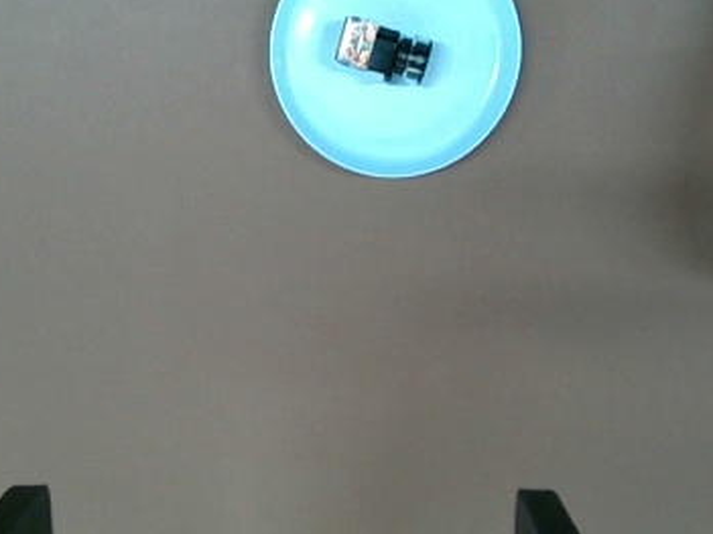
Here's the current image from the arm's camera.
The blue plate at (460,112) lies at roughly 0.597 metres from the camera.
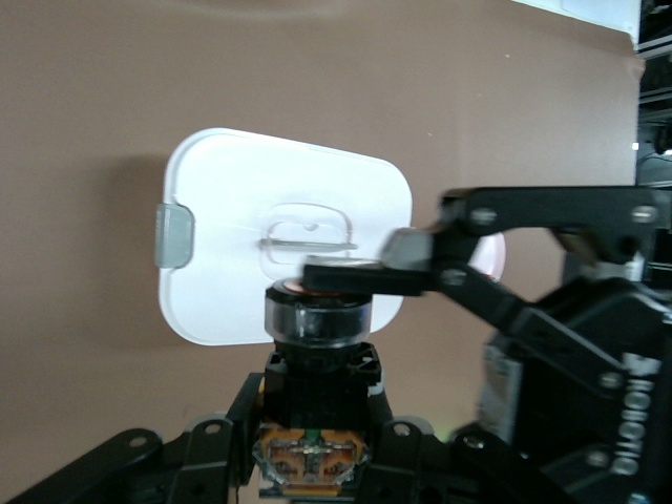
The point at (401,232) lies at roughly 0.153 metres from the camera.
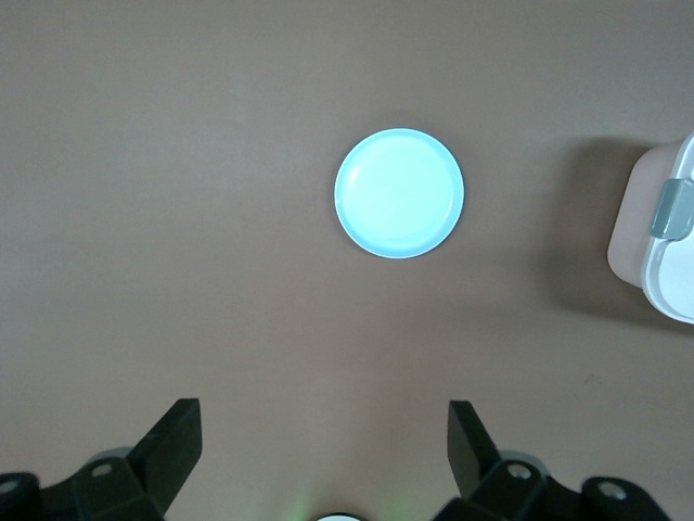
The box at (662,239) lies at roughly 0.463 metres from the camera.
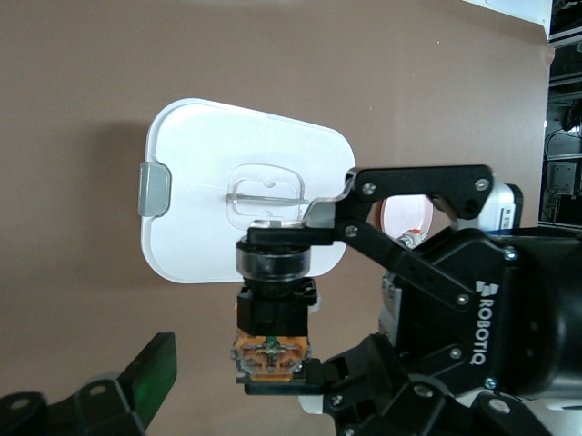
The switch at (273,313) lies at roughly 0.164 metres from the camera.
